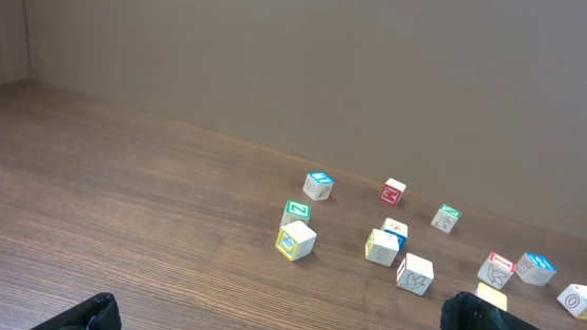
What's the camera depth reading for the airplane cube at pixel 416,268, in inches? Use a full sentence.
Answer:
From the lens, the airplane cube at pixel 416,268 is about 14.8 inches away.
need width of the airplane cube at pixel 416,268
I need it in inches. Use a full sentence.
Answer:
The physical width of the airplane cube at pixel 416,268 comes out to 1.4 inches.
